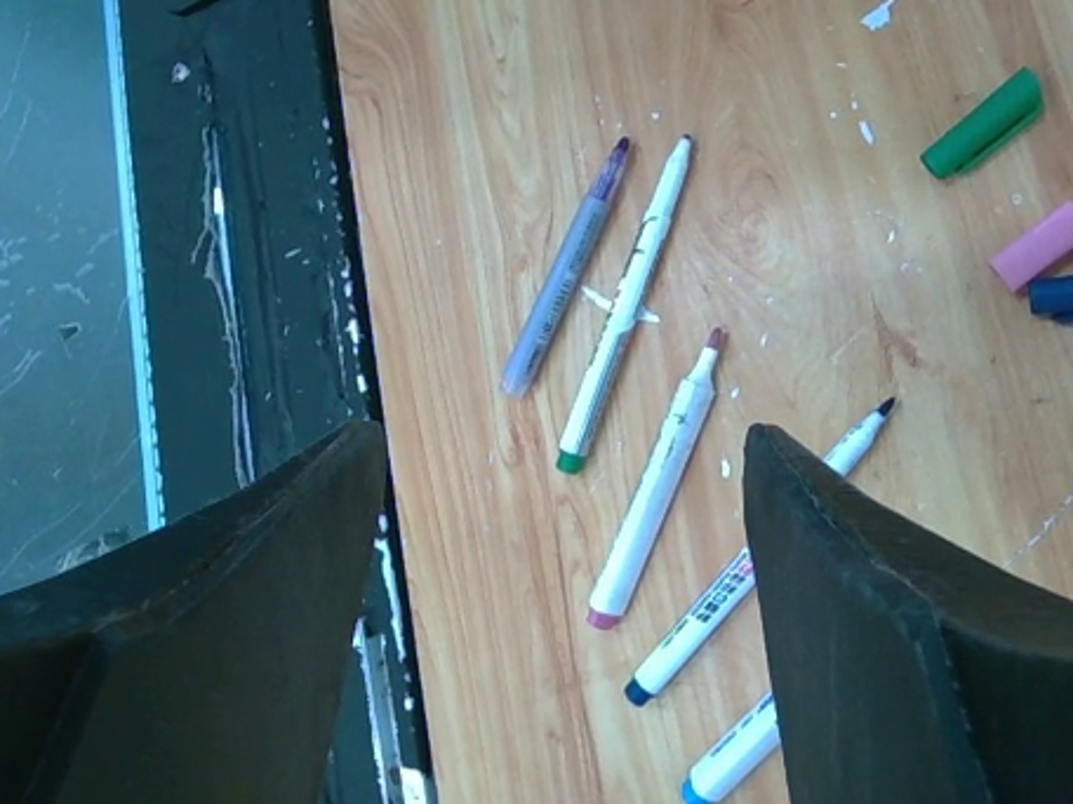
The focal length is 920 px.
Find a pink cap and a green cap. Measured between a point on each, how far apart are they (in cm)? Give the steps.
Pink cap: pixel (1064, 229), depth: about 27.6 cm
Green cap: pixel (1012, 109), depth: about 28.7 cm
Difference in the image plane: about 4.0 cm
Depth difference = 28.7 - 27.6 = 1.1 cm
Straight-line distance = sqrt(difference in the image plane^2 + depth difference^2) = sqrt(4.0^2 + 1.1^2) = 4.1 cm
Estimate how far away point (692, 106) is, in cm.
34.1
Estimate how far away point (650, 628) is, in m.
0.32
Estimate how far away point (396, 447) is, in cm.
37.3
